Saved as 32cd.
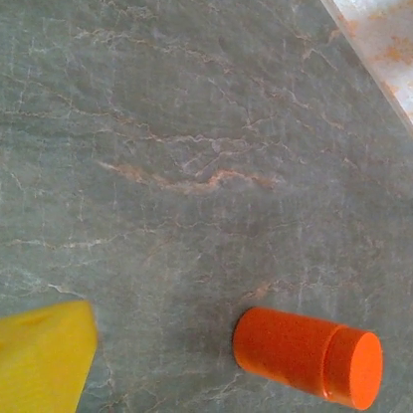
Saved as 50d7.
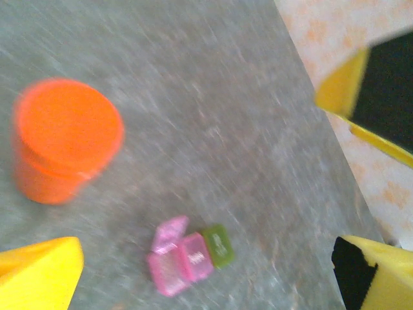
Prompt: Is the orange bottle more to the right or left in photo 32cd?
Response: Right

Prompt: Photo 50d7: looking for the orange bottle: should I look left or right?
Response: Left

